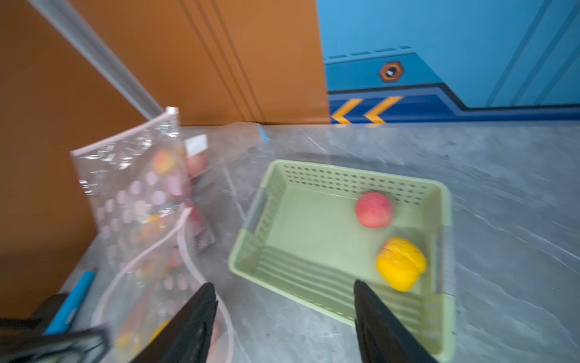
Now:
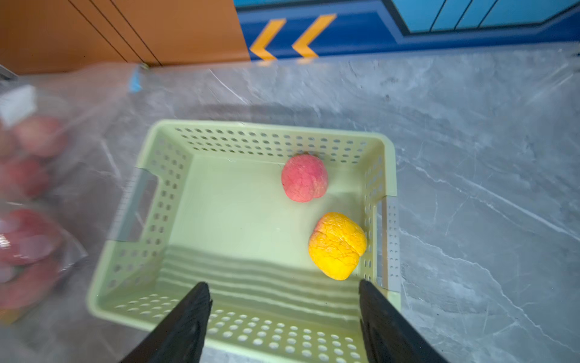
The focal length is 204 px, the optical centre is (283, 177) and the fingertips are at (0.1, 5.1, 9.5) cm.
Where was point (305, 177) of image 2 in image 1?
[376, 207]
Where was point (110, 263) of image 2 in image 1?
[242, 242]
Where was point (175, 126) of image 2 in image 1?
[284, 163]
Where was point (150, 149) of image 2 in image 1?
[269, 176]
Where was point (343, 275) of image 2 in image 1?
[405, 285]
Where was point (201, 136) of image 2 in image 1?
[299, 172]
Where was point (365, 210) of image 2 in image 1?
[424, 241]
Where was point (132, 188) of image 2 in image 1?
[258, 199]
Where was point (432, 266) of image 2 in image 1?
[493, 302]
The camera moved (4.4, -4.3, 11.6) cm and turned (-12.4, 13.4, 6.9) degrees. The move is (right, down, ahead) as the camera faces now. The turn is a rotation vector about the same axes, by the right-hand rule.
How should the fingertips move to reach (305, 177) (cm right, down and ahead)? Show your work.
Match in image 1: (376, 207)
Lens distortion: small, but non-square pixels can throw off triangulation
Depth ≈ 24.4 cm
Right of the camera = (x − centre x) × depth / focal length = (305 − 283) × 24.4 / 204 = 2.6 cm
Down from the camera = (y − centre y) × depth / focal length = (177 − 177) × 24.4 / 204 = 0.0 cm
Offset = (right, down, depth) − fingertips = (2.6, 0.0, 24.4) − (0.1, 5.1, 9.5) = (2.5, -5.1, 14.9) cm
Between the fingers? no
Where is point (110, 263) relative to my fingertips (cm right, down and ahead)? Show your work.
Match in image 1: (242, 242)
Lens distortion: small
With the camera's turn undone = (242, 242) rotated by (12.4, -13.4, -6.9) degrees = (198, 206)
Disparity in x = 198 − 110 = 88 px
Pixels from centre = 198 − 283 = -85 px
Depth = (focal length × move right − pixels from centre × move ahead) / disparity = (204 × 4.4 − (-85) × 11.6) / 88 = (897.6 − (-986)) / 88 = 1883.6 / 88 = 21.4 cm
Right of the camera ≈ -18.2 cm
Down from the camera ≈ 8.4 cm
Offset = (right, down, depth) − fingertips = (-18.2, 8.4, 21.4) − (0.1, 5.1, 9.5) = (-18.3, 3.3, 11.9) cm
Between the fingers? no
